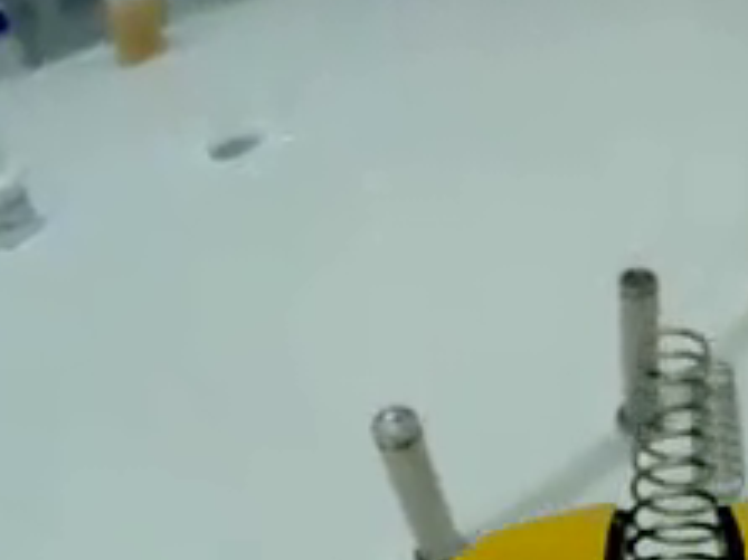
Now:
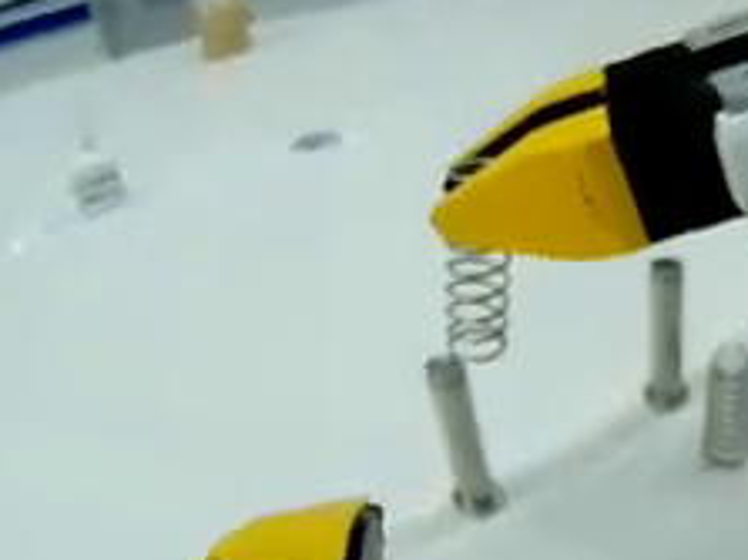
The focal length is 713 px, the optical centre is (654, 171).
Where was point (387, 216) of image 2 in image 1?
[317, 229]
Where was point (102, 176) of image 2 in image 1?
[11, 202]
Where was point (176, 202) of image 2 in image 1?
[93, 225]
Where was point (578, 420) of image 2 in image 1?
[551, 456]
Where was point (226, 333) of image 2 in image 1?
[154, 375]
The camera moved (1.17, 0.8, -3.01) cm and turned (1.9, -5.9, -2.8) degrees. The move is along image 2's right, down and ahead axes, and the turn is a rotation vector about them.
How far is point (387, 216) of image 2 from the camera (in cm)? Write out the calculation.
Same point in image 1: (317, 229)
Lens distortion: too large to triangulate
Depth by eye ≈ 38.7 cm
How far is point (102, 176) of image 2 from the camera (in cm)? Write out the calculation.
Same point in image 1: (11, 202)
Lens distortion: too large to triangulate
Depth by eye ≈ 36.3 cm
